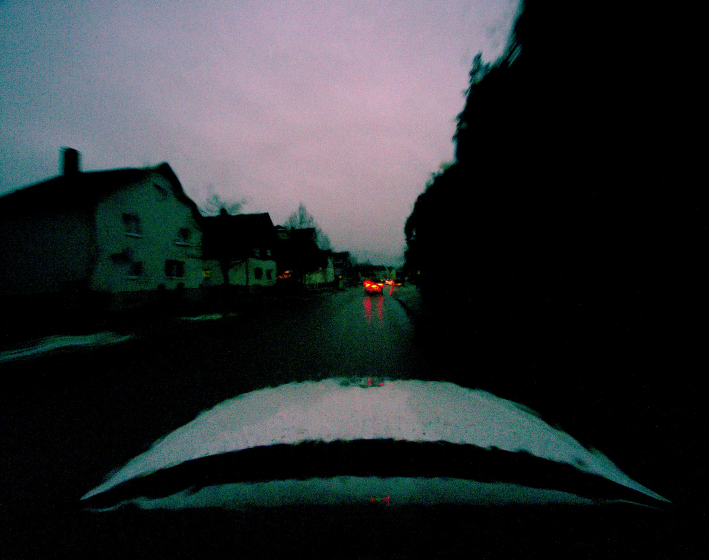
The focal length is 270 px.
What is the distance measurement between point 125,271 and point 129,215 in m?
3.54

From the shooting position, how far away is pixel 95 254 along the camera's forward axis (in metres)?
14.8

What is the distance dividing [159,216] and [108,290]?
20.2 feet

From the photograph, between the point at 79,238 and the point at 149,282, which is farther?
the point at 149,282

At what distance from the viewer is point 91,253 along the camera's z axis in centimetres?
1481

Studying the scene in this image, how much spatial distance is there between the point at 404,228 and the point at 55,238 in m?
20.9

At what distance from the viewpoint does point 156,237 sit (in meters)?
18.6

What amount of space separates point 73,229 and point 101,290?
3784 mm

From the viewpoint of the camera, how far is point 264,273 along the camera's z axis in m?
34.8

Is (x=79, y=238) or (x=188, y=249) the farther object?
(x=188, y=249)

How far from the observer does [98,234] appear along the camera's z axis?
14.9 m

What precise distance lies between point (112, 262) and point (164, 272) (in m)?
3.54

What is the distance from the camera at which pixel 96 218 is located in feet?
48.6

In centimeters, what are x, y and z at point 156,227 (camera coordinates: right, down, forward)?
(-1421, -354, 1854)

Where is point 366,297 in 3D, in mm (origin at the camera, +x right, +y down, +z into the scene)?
(697, 1933, 26521)

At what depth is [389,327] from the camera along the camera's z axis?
812 centimetres

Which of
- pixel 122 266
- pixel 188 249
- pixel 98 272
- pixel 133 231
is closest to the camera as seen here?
pixel 98 272

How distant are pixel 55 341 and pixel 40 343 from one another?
0.41 m

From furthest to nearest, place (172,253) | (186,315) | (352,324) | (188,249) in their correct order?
1. (188,249)
2. (172,253)
3. (186,315)
4. (352,324)

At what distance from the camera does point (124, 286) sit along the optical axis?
53.2 ft

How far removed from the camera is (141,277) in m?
17.4

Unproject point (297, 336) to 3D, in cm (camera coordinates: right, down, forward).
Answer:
(-164, 152, 705)
